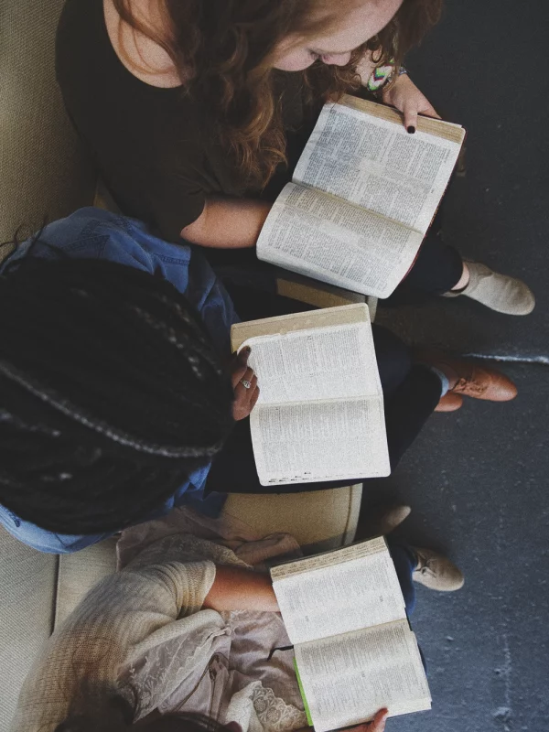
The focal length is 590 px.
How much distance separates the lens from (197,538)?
3.60ft

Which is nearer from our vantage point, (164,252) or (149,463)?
(149,463)

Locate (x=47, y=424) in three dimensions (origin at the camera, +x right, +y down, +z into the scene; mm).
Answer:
(-210, 54, 544)

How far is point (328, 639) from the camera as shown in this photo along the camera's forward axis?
3.35ft

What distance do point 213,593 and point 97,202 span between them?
718 mm

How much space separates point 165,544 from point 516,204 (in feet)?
3.36

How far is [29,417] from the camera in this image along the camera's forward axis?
54 centimetres

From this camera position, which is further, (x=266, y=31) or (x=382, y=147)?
(x=382, y=147)

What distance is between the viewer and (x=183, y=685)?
3.20 feet

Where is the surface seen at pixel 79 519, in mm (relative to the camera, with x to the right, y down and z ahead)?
(-198, 155, 596)

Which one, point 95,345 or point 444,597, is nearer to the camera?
point 95,345

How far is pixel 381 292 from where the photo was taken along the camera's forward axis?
3.19ft

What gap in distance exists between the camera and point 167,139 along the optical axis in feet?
2.45

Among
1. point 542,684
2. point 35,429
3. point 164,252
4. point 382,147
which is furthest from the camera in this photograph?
point 542,684

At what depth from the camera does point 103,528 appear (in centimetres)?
61

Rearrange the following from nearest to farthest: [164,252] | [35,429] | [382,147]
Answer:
[35,429], [164,252], [382,147]

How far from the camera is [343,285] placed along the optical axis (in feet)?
3.26

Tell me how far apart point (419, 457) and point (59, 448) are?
0.93 meters

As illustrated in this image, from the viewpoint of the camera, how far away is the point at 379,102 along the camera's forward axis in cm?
101

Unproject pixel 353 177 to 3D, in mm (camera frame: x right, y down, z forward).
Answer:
(132, -314, 985)

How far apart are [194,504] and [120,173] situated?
60 centimetres

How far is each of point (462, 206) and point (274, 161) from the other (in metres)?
0.61

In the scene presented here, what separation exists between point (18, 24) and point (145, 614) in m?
0.90
